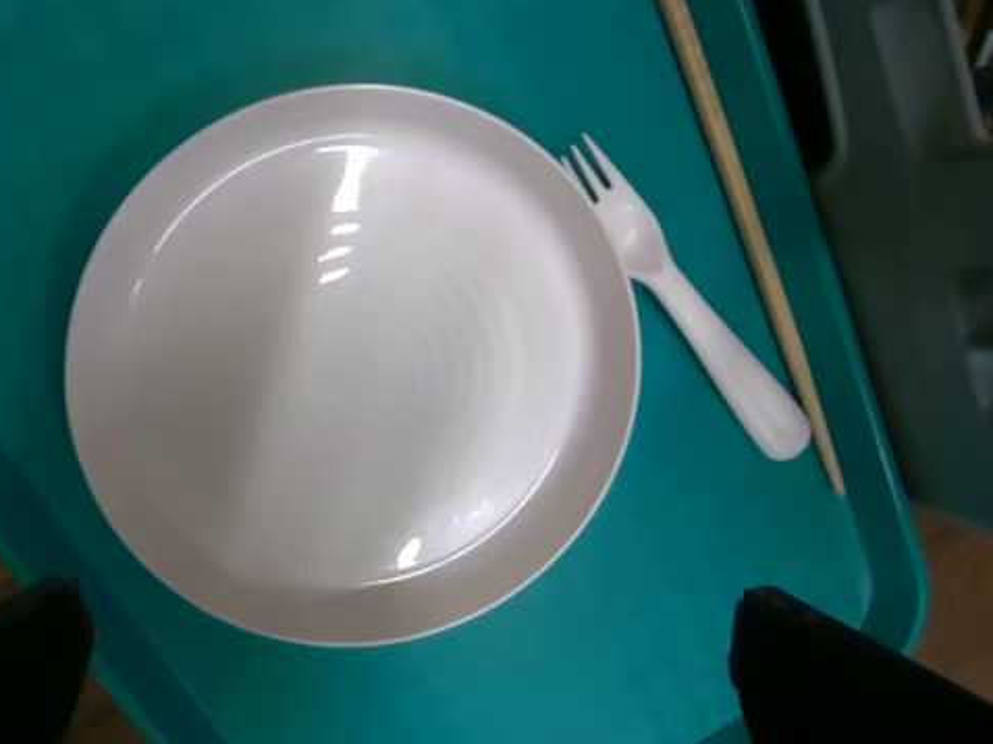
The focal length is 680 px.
From the image, the width of the white plate at column 354, row 373 is estimated at 18 cm.
By my estimate, the fork at column 765, row 408 is 26 cm from the camera.
